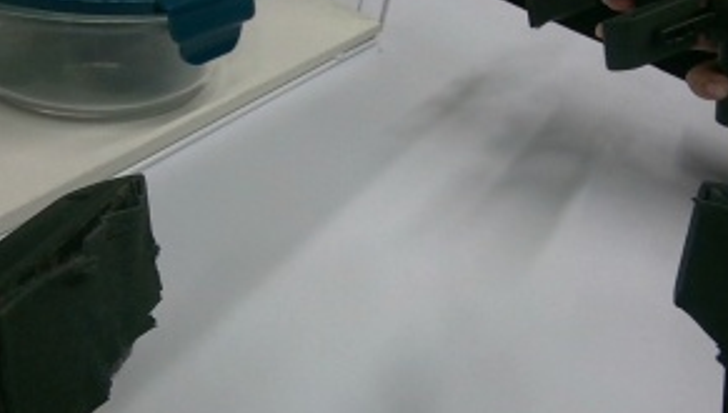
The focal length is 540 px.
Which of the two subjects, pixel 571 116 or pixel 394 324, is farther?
pixel 571 116

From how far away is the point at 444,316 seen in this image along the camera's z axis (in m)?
0.233

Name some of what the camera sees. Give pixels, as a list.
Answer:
- glass container (78, 21)

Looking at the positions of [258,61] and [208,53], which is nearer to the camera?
[208,53]

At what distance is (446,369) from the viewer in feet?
0.703

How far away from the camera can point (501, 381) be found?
215mm

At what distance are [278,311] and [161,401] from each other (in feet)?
0.176

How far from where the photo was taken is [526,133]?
360 mm

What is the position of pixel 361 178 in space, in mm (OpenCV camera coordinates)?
(-1, -15, 288)

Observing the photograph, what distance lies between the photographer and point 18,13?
7.86 inches

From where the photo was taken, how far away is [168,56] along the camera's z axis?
0.793 ft

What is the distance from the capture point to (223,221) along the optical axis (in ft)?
0.799

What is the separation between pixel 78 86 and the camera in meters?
0.235

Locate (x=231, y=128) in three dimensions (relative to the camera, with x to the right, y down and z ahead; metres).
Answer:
(-0.072, -0.042, 0.293)

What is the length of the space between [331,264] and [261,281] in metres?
0.032

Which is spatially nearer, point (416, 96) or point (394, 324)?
point (394, 324)

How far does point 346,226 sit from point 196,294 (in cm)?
7.8

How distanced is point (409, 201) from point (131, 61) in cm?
14.8
